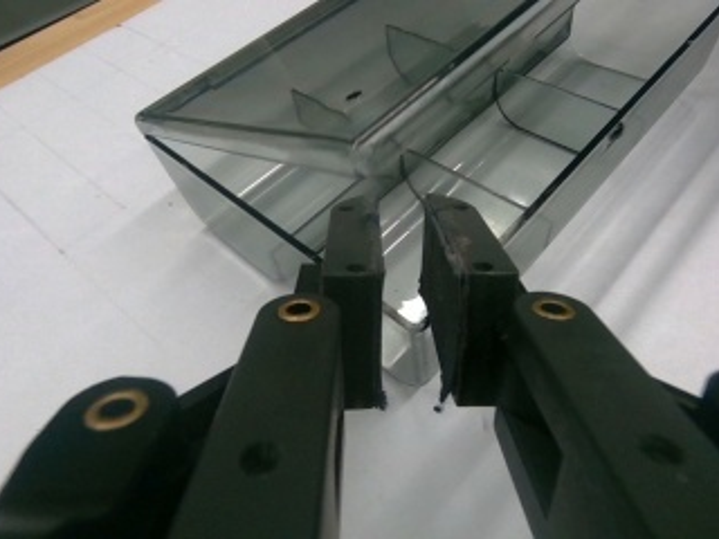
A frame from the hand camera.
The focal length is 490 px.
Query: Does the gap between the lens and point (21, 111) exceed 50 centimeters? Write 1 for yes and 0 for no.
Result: 0
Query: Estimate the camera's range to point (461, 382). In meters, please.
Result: around 0.089 meters
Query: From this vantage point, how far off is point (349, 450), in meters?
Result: around 0.138 meters
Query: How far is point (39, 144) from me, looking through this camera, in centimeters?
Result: around 25.0 centimeters
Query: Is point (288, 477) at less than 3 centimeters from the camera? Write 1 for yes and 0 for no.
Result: 0
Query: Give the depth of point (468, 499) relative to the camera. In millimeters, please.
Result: around 126 millimeters
